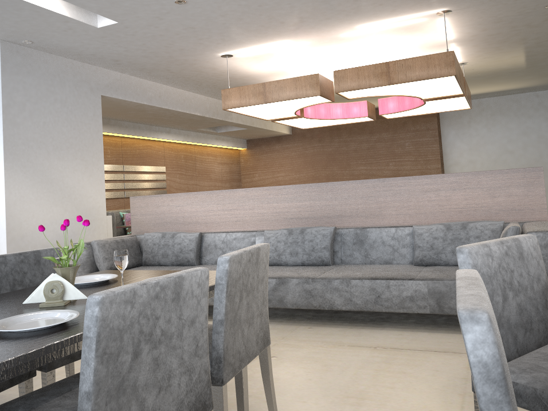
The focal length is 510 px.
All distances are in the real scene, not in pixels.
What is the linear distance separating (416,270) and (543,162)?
703cm

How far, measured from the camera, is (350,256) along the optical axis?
13.4 feet

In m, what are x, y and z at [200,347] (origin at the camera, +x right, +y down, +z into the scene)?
(-0.19, 0.36, 1.34)

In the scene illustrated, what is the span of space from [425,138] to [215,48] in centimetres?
565

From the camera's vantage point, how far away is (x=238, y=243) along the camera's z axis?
14.8 feet

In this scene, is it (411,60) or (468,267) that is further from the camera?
(411,60)

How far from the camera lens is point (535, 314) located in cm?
152

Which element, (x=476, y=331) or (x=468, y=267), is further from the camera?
(x=468, y=267)

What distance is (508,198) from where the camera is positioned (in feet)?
12.3

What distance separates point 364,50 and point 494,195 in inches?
102

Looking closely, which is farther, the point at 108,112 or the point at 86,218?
the point at 108,112

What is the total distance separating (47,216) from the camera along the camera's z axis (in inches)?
194

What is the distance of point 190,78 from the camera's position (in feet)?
21.2

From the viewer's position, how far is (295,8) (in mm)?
4186

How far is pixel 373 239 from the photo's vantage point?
4.02m

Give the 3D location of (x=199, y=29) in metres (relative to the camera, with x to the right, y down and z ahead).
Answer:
(-0.69, -1.63, 4.57)

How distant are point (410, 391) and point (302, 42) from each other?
3.78 metres

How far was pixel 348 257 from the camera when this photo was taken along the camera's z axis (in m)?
4.08

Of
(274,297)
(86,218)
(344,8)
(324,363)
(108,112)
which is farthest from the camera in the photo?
(108,112)

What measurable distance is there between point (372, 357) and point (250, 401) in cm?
82

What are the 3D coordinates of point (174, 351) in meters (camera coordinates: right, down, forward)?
(-0.24, 0.35, 1.25)

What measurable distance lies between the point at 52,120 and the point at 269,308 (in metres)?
2.85

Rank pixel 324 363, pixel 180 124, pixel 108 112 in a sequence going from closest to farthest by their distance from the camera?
pixel 324 363 → pixel 108 112 → pixel 180 124
